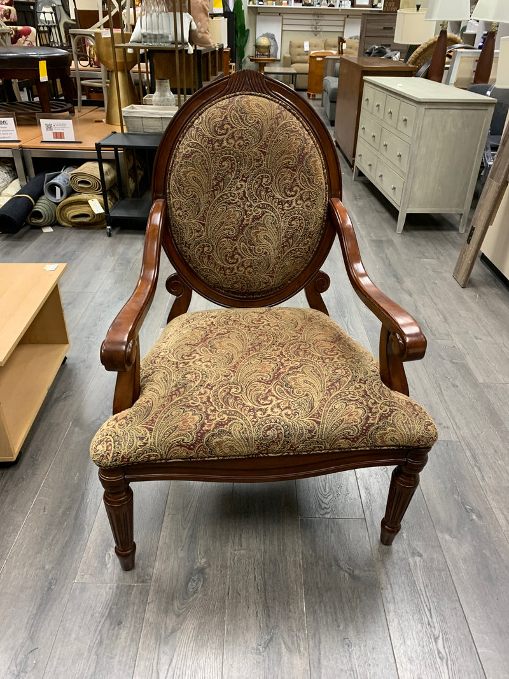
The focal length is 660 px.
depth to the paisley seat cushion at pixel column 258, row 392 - 1.42 m.
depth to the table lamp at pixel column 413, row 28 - 4.88 m.
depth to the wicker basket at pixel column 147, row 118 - 3.42 m.
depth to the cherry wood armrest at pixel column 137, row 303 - 1.45 m.
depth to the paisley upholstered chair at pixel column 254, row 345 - 1.57 m.
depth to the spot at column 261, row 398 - 1.40 m.
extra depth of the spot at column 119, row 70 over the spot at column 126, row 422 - 2.58 m.
